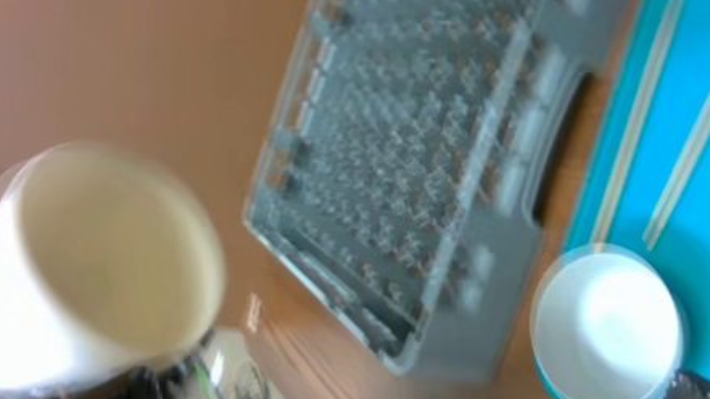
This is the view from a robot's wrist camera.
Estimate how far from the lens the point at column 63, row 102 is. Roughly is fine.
About 32 in

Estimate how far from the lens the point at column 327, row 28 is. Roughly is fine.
About 33 in

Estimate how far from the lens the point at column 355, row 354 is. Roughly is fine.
About 28 in

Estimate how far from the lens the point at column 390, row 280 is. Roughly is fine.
About 25 in

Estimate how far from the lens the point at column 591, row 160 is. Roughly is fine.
About 18 in

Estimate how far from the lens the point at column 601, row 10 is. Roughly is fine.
About 18 in

